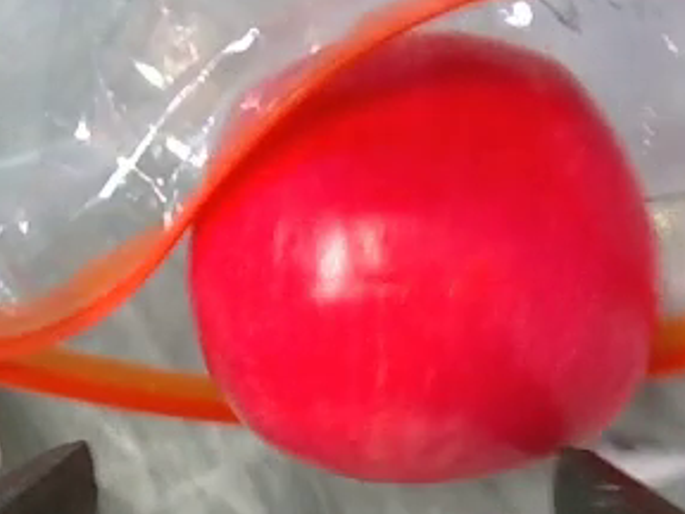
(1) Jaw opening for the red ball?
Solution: 0.072m
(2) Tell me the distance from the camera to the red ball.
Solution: 0.129m
